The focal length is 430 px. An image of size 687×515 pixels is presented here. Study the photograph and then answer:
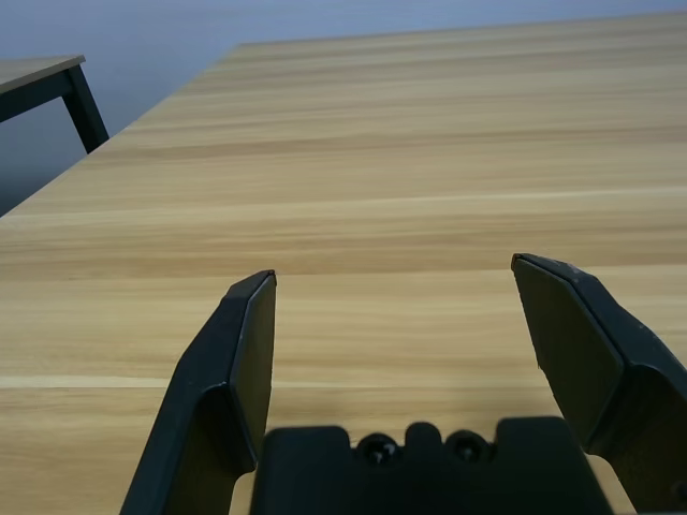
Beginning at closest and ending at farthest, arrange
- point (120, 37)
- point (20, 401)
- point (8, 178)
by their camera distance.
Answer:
point (20, 401) → point (120, 37) → point (8, 178)

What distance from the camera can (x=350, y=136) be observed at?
370 mm

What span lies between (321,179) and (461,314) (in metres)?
0.163

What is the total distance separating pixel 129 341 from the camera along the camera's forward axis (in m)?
0.194

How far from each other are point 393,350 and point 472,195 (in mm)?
140

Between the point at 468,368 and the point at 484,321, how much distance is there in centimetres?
2.8

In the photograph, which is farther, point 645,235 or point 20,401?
point 645,235

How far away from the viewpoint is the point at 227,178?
32.7 centimetres

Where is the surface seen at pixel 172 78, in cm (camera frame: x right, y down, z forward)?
(-33.8, -35.7, 82.8)

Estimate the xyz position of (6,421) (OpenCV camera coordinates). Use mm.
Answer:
(-132, 63, 164)

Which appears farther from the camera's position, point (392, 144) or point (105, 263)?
point (392, 144)

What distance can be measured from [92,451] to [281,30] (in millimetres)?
768

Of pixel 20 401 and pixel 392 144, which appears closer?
pixel 20 401

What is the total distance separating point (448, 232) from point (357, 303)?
0.076 meters

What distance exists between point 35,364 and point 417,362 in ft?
0.552

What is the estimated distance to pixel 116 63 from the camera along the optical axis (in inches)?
32.64

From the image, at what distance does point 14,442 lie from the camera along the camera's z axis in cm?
15.6

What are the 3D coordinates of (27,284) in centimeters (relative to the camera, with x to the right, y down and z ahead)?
(-18.0, 1.4, 23.9)

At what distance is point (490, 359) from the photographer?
16.7 centimetres

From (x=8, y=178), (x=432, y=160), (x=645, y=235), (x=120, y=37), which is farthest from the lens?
(x=8, y=178)

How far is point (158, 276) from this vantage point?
233 mm

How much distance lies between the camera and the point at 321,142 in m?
0.367

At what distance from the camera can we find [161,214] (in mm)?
291
